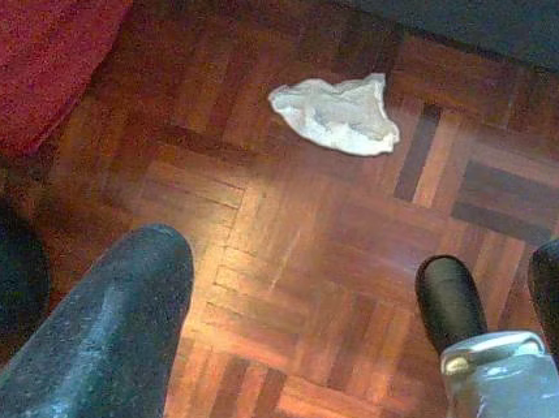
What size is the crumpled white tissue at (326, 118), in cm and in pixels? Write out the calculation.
True size ≈ 13.1 cm
Edges: (284, 122), (386, 113)
Size in the image = √((386 - 284)² + (122 - 113)²) = 102 px
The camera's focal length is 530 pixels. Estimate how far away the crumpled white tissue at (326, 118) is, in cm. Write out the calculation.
Distance from the camera = focal length × true size / size in the image = 530 × 13.1 / 102 = 68.1 cm
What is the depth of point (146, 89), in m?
0.700
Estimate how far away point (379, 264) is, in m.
0.680
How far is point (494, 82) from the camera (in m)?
0.677
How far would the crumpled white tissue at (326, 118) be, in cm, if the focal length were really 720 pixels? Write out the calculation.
Distance from the camera = focal length × true size / size in the image = 720 × 13.1 / 102 = 92.5 cm
